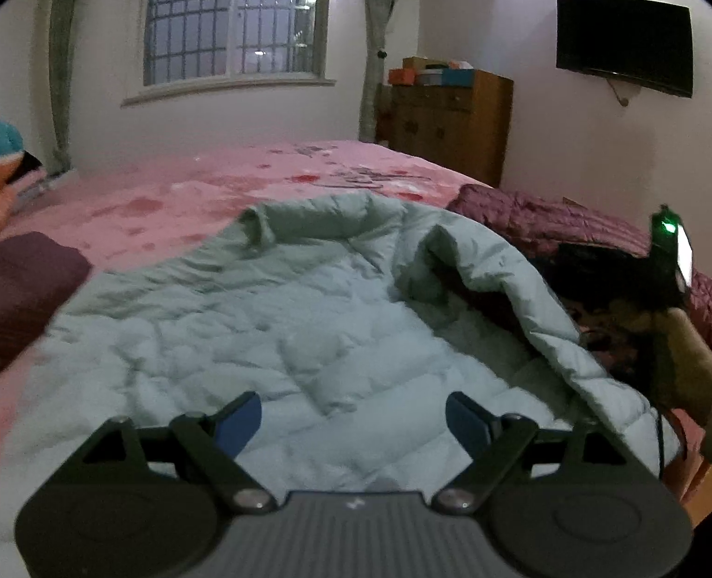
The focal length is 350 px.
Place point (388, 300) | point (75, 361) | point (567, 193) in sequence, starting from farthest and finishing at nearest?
point (567, 193) → point (388, 300) → point (75, 361)

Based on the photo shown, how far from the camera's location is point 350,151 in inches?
47.73

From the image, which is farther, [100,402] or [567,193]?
[567,193]

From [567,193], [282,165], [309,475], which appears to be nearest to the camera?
[309,475]

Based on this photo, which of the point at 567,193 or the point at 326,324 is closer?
the point at 326,324

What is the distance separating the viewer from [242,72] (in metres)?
2.056

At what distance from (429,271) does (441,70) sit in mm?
1893

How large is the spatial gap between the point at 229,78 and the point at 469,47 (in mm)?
1561

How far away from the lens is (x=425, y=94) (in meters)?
1.871

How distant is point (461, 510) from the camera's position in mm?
53

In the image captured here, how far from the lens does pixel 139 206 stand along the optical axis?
62.7 centimetres

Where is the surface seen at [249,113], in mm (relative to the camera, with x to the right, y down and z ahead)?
(-726, -1224, 2122)

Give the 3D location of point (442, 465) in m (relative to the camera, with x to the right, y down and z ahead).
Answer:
(0.044, 0.088, 0.157)

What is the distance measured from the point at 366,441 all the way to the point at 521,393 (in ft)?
0.427

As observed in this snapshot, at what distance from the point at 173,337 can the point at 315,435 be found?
0.140 meters

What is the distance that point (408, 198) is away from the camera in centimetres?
65.0

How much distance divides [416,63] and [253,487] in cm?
243.2

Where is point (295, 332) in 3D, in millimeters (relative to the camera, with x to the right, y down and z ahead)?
(-44, 31, 251)

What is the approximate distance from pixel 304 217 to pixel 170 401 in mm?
233

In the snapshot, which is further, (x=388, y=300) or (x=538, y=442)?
(x=388, y=300)

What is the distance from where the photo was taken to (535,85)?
1.380 m

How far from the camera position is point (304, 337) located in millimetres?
250

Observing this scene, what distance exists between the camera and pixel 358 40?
6.868ft
